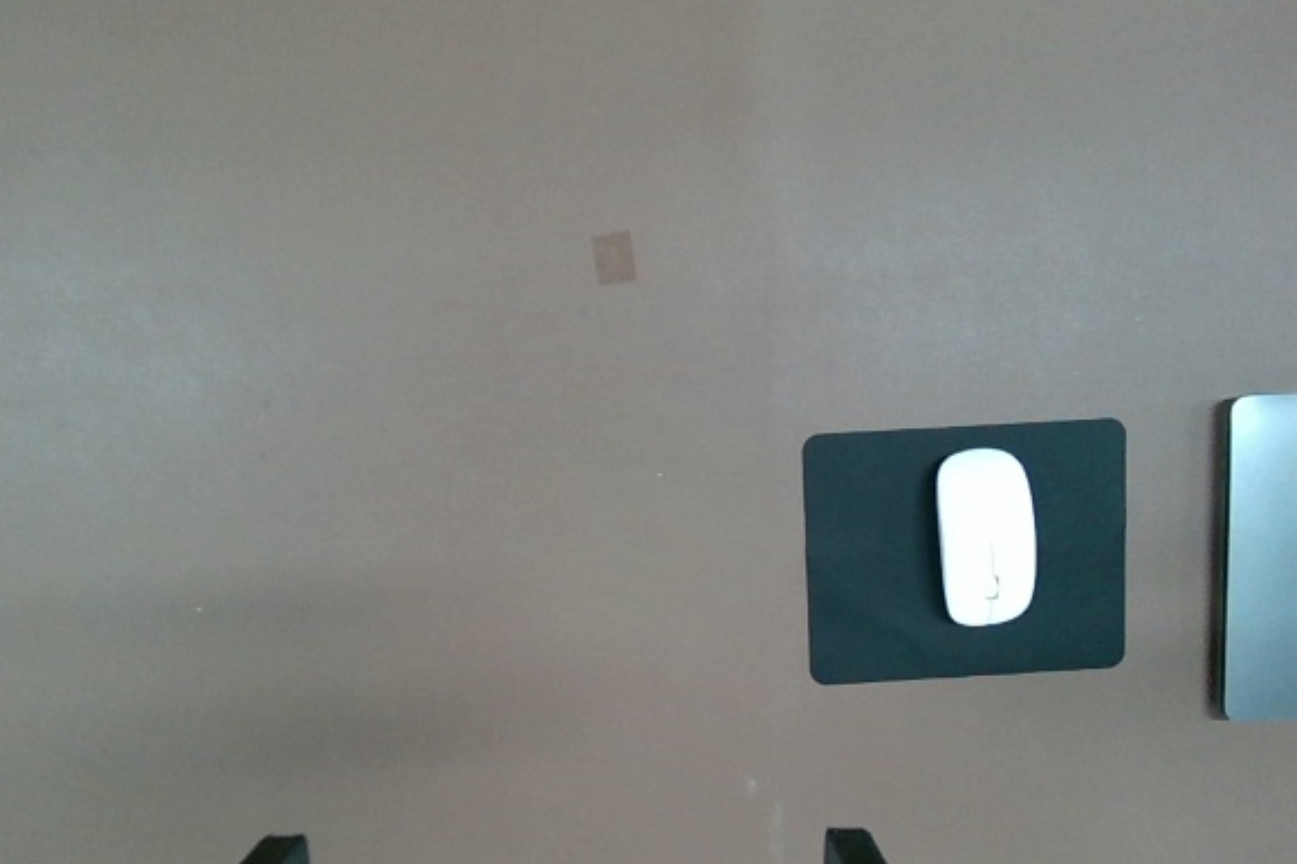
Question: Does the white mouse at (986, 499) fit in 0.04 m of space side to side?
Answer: no

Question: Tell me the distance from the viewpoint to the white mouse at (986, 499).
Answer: 0.535 m

